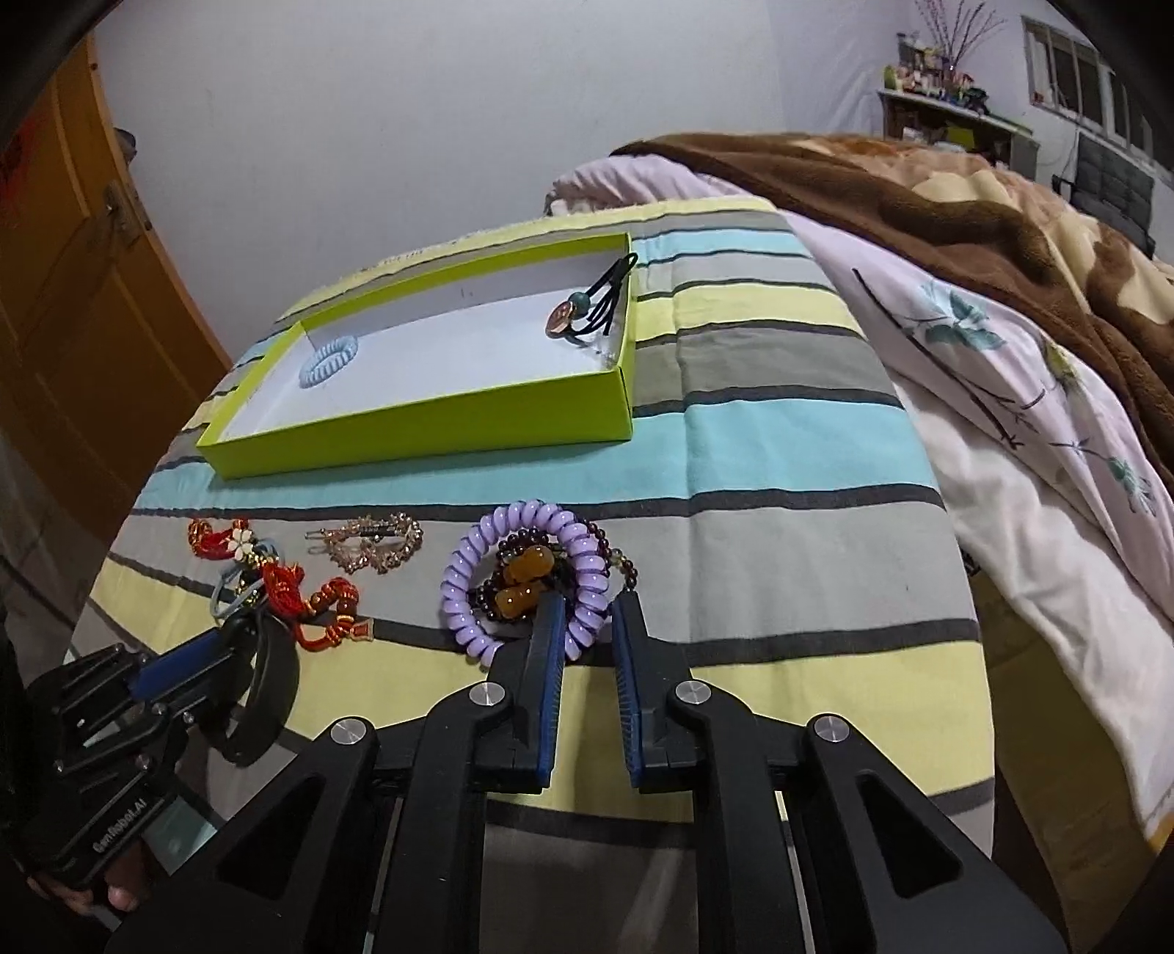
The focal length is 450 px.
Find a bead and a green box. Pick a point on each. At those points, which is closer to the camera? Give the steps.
Bead: at (536, 561), depth ≈ 12.6 cm
Green box: at (588, 415), depth ≈ 16.9 cm
Compare the depths: 12.6 < 16.9
Closer: bead
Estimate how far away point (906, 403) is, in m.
0.300
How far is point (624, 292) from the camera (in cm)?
20.6
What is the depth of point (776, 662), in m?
0.111
